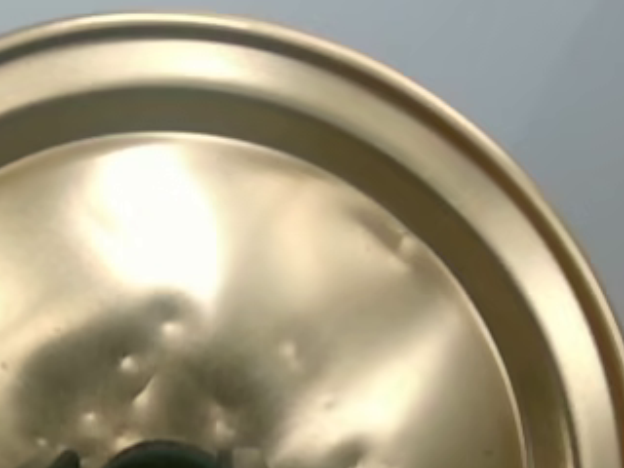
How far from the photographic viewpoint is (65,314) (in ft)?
0.473

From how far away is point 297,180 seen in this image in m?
0.154

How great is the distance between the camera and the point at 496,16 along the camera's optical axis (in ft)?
1.620

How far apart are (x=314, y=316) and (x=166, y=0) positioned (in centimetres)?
29.2

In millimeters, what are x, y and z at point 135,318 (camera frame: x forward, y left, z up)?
(146, 35, -17)

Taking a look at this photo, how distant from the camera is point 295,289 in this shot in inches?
5.91

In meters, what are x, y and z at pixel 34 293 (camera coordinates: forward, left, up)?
(0.144, 0.055, -0.012)

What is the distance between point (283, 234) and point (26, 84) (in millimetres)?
58

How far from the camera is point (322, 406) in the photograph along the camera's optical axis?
14.7 cm

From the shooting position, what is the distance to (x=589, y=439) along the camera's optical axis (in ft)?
0.464

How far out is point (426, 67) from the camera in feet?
1.577

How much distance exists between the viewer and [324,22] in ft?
1.449

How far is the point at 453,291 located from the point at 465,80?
1.200 feet

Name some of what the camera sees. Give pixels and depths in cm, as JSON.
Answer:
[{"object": "lid", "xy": [158, 236], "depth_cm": 14.9}]

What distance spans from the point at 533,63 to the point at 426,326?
1.327 feet
